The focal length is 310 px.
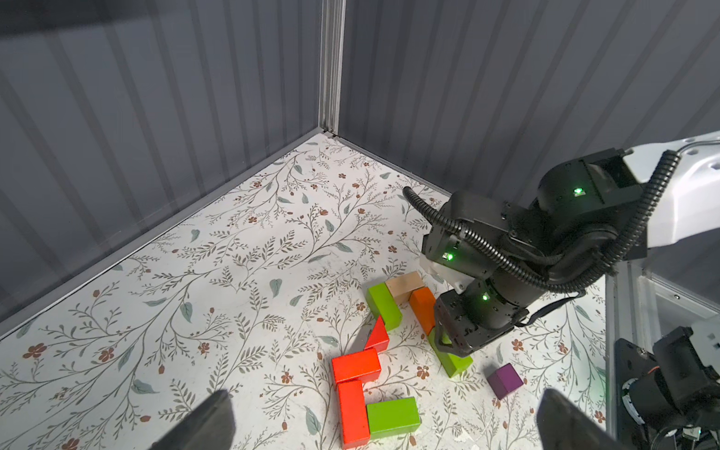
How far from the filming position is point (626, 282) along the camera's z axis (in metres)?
0.58

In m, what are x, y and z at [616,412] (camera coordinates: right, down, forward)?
(0.365, 0.249, 0.412)

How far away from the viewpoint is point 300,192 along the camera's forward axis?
0.64 meters

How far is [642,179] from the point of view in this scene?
0.21 metres

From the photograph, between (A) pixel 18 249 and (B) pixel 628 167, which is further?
(A) pixel 18 249

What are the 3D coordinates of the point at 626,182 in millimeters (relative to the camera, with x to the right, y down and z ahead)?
(205, -31, 223)

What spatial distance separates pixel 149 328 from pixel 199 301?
6.2cm

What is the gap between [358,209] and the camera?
62.7 cm

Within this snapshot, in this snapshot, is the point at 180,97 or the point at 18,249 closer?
the point at 18,249

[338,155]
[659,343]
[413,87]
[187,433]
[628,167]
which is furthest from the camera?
[338,155]

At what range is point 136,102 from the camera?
454 millimetres

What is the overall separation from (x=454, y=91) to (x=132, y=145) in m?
0.57

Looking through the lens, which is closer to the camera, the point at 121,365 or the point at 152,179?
the point at 121,365

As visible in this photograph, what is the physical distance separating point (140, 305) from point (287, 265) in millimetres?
198

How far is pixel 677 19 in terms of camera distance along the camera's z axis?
0.41 metres

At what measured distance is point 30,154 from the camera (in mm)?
386

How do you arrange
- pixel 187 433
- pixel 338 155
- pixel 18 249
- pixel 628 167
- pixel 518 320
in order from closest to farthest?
pixel 187 433
pixel 628 167
pixel 518 320
pixel 18 249
pixel 338 155

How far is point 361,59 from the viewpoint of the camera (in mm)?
717

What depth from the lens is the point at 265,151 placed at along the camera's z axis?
2.366 ft

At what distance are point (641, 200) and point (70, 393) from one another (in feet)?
1.88

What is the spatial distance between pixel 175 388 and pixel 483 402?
1.266ft

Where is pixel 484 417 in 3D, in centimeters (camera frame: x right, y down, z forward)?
(16.4, 23.6, 39.3)

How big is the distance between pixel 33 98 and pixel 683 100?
2.810 ft
